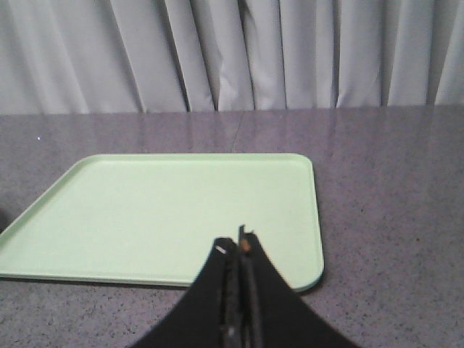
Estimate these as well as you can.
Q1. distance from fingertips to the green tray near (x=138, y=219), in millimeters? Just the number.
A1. 356

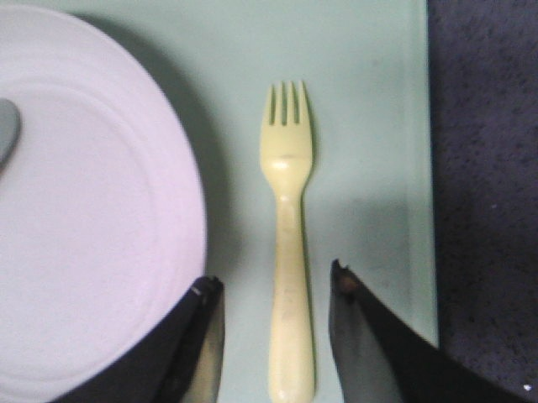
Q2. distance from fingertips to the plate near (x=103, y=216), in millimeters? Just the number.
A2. 138

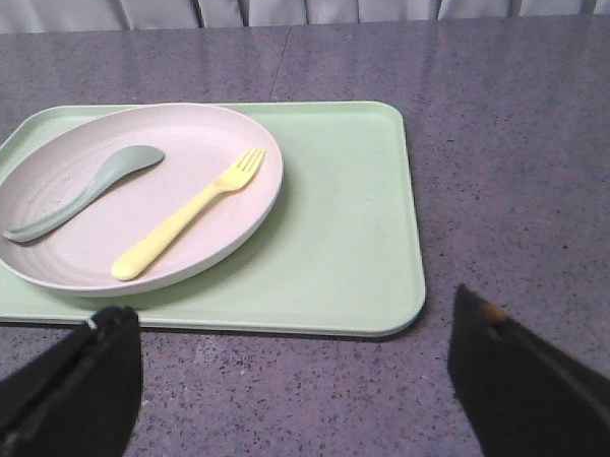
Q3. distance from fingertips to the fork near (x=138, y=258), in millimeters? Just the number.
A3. 257

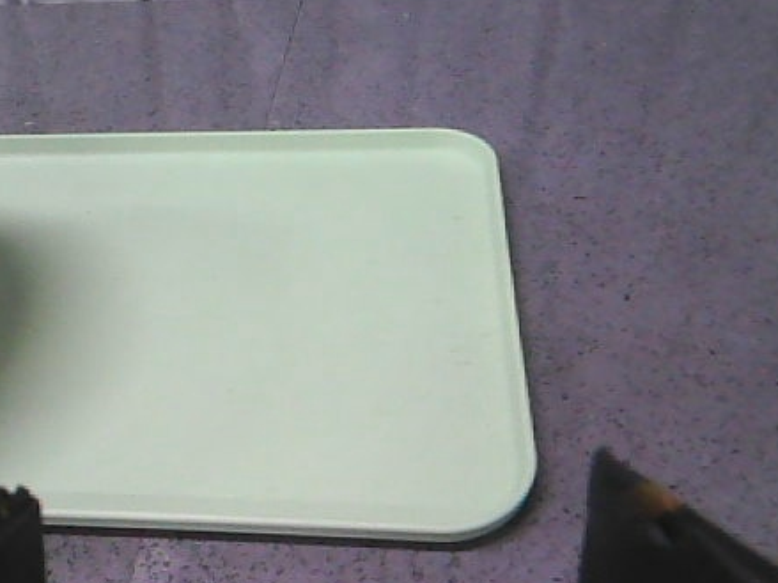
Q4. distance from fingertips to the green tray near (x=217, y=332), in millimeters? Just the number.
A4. 271

